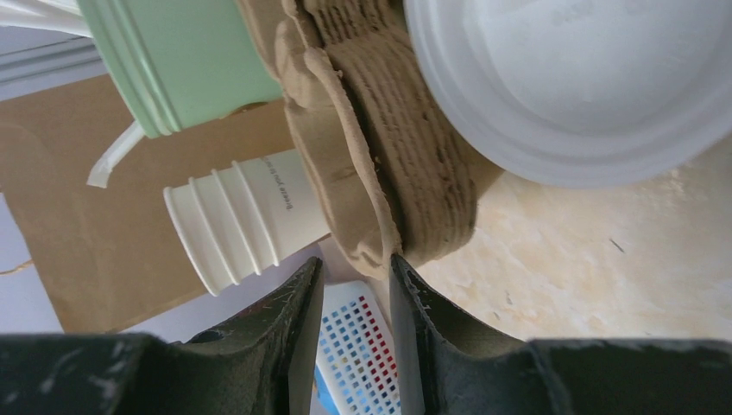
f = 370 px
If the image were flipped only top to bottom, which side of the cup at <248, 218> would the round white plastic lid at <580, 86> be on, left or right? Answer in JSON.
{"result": "right"}
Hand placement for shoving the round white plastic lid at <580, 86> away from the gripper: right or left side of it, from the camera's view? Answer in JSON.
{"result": "left"}
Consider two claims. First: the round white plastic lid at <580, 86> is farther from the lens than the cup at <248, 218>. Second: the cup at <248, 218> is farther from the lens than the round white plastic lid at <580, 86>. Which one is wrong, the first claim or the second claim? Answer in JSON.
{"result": "the first claim"}
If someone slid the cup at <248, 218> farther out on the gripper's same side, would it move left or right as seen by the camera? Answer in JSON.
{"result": "left"}
